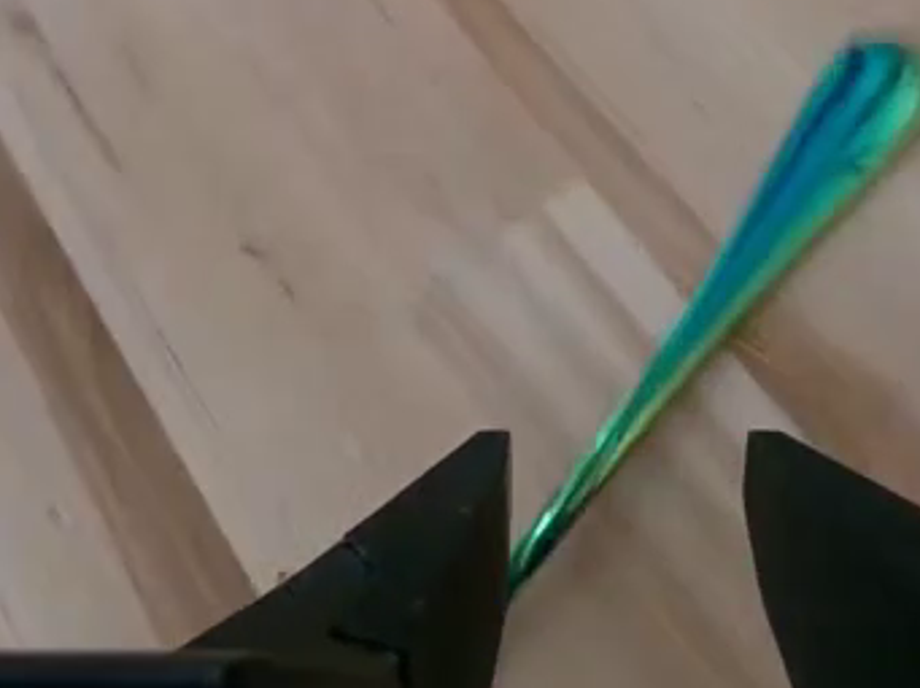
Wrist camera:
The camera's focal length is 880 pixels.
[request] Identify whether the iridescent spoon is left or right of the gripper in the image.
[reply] right
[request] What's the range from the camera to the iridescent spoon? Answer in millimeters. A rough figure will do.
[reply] 149
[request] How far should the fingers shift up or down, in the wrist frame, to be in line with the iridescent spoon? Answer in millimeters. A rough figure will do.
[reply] up 38
